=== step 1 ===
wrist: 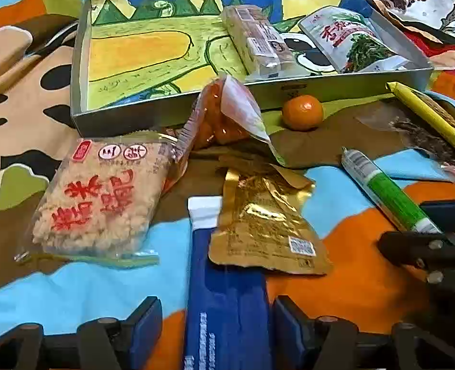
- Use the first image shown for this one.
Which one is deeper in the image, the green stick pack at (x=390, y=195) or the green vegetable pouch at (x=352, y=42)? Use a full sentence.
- Of the green vegetable pouch at (x=352, y=42) and the green stick pack at (x=390, y=195), the more remote from the camera is the green vegetable pouch.
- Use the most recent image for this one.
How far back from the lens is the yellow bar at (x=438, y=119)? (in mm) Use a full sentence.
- The yellow bar at (x=438, y=119) lies at roughly 229 mm from the camera.
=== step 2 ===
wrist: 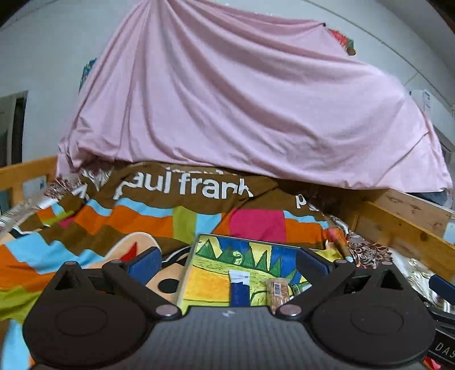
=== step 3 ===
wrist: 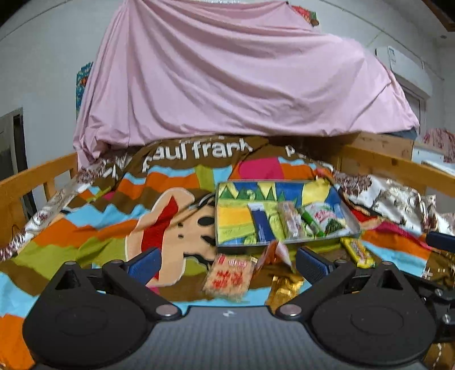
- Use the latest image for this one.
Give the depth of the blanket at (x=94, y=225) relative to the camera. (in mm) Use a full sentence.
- The distance between the camera and the blanket at (x=94, y=225) comes out to 349 mm.
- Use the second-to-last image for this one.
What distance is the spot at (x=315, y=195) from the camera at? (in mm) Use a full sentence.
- Looking through the camera, the spot at (x=315, y=195) is about 798 mm away.
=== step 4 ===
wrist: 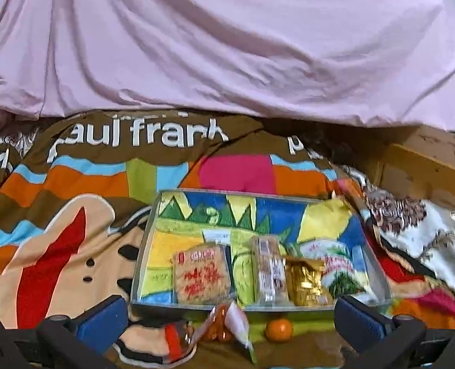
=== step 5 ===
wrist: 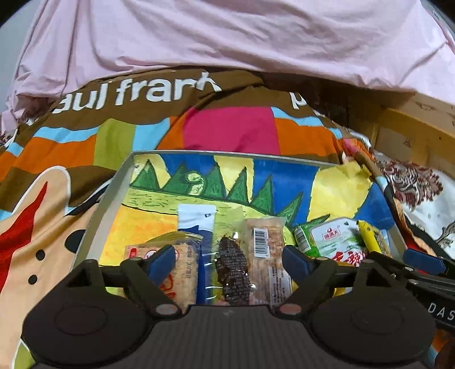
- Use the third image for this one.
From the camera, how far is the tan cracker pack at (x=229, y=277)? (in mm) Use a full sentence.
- The distance between the camera and the tan cracker pack at (x=229, y=277) comes out to 328 mm.
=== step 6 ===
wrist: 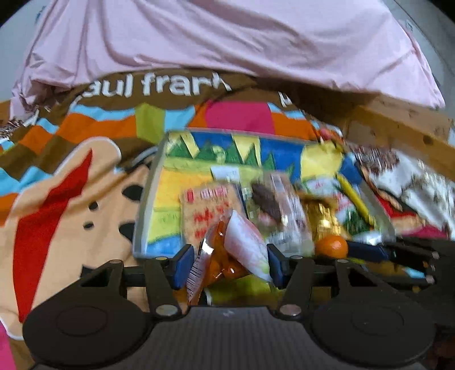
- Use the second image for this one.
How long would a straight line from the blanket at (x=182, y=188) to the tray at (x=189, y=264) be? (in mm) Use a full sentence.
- In the real scene, the blanket at (x=182, y=188) and the tray at (x=189, y=264) are separated by 209 mm, point to point.
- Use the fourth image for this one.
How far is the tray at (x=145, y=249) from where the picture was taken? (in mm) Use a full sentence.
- The tray at (x=145, y=249) lies at roughly 437 mm from the camera.
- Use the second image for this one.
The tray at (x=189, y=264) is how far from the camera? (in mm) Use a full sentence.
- The tray at (x=189, y=264) lies at roughly 389 mm from the camera.
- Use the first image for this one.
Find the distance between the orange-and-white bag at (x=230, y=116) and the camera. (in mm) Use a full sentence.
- Along the camera's viewing axis, the orange-and-white bag at (x=230, y=116) is 223 mm out.
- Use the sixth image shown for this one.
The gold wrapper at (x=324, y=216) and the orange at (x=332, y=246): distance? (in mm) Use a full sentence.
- Between the gold wrapper at (x=324, y=216) and the orange at (x=332, y=246), the distance is 59 mm.
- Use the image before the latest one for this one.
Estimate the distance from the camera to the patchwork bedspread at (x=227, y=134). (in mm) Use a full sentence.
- The camera is separated from the patchwork bedspread at (x=227, y=134) by 297 mm.
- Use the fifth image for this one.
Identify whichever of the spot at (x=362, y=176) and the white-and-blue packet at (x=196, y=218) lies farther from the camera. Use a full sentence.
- When the spot at (x=362, y=176) and the white-and-blue packet at (x=196, y=218) are compared by camera distance, the farther is the spot at (x=362, y=176).
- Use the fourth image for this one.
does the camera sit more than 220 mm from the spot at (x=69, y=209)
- Yes.
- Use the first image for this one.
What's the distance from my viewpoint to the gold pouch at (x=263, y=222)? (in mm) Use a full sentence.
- The z-distance from the camera to the gold pouch at (x=263, y=222) is 182 mm.
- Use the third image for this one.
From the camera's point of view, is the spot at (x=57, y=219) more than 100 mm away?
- Yes.
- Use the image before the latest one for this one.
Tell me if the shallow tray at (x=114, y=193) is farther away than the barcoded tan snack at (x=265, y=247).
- Yes.
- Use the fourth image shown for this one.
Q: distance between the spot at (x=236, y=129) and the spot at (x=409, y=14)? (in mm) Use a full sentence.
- The Euclidean distance from the spot at (x=236, y=129) to the spot at (x=409, y=14) measures 520 mm.
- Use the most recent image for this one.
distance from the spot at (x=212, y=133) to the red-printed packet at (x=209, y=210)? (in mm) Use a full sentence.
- The segment joining the spot at (x=212, y=133) and the red-printed packet at (x=209, y=210) has a length of 175 mm.
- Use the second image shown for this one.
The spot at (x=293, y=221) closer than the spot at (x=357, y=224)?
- Yes.
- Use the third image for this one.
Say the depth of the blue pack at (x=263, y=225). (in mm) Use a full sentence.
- Relative to the camera, the blue pack at (x=263, y=225) sits at a depth of 480 mm.
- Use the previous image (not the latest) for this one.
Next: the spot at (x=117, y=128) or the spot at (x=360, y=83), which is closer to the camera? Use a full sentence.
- Of the two, the spot at (x=117, y=128) and the spot at (x=360, y=83), the one nearest the camera is the spot at (x=117, y=128).
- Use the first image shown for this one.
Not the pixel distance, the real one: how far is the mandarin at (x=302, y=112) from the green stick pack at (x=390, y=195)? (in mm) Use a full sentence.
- The mandarin at (x=302, y=112) and the green stick pack at (x=390, y=195) sit about 104 mm from each other.
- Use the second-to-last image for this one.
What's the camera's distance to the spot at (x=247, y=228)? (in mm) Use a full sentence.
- From the lens, the spot at (x=247, y=228) is about 195 mm away.
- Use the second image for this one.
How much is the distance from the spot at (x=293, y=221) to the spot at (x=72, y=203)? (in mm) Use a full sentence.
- The distance of the spot at (x=293, y=221) from the spot at (x=72, y=203) is about 569 mm.
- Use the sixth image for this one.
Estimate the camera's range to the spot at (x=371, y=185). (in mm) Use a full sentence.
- The z-distance from the camera to the spot at (x=371, y=185) is 327 mm.
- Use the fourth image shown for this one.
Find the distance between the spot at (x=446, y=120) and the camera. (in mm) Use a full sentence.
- The camera is separated from the spot at (x=446, y=120) by 640 mm.
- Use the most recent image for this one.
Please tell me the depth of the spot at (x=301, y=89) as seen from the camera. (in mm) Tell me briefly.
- The scene depth at the spot at (x=301, y=89) is 737 mm.
